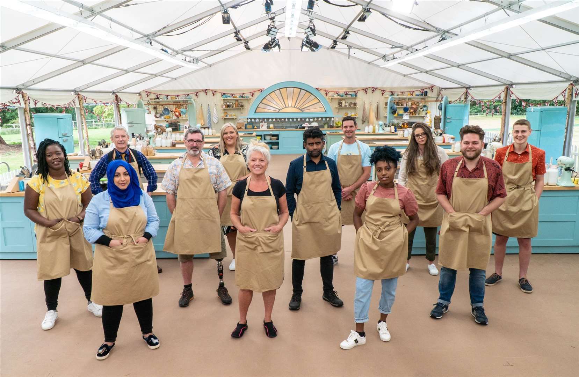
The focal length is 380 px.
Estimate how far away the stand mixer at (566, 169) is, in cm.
420.7
